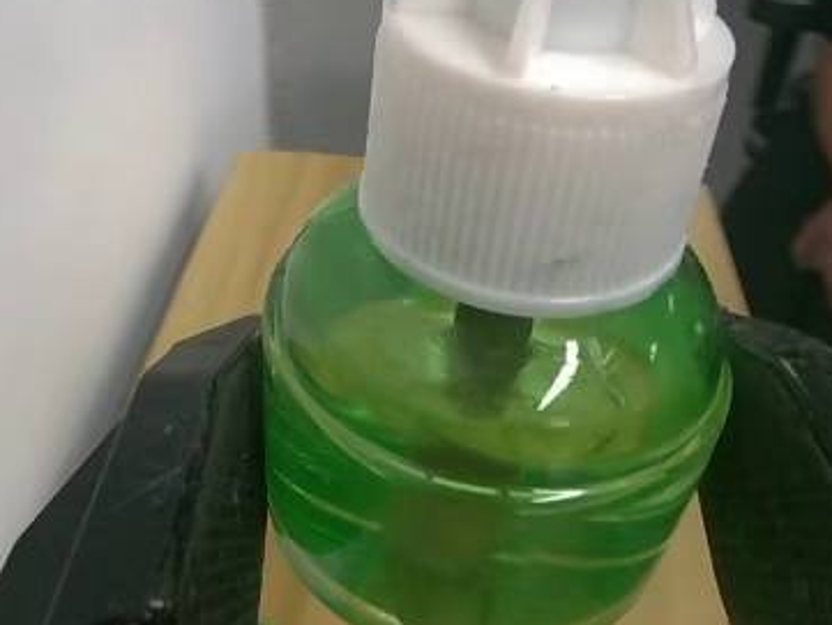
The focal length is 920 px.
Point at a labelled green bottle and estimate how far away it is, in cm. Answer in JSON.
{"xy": [487, 471], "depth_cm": 6.9}
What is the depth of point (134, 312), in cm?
41.0
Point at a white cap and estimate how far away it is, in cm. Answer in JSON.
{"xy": [554, 65], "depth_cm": 5.9}
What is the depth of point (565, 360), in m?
0.067
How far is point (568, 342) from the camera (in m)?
0.067
